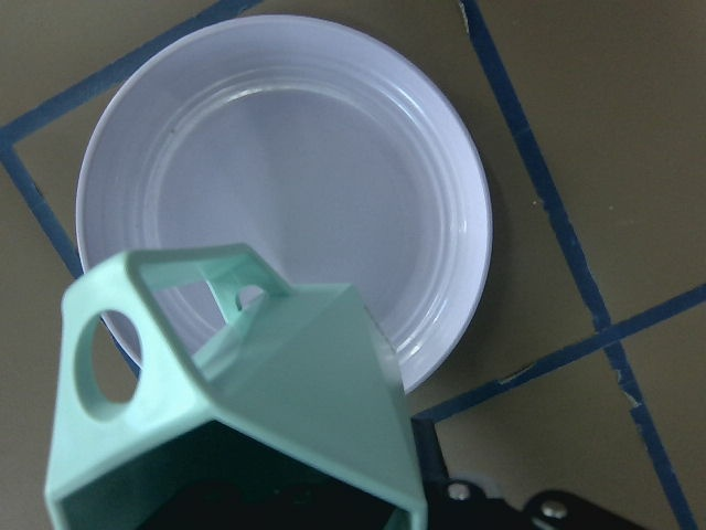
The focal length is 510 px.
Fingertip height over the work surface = 125 millimeters
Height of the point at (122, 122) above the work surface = 22 millimeters
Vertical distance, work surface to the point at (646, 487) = 0 millimeters
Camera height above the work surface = 269 millimeters
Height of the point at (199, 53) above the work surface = 21 millimeters
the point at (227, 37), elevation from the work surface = 22 millimeters
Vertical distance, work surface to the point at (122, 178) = 17 millimeters
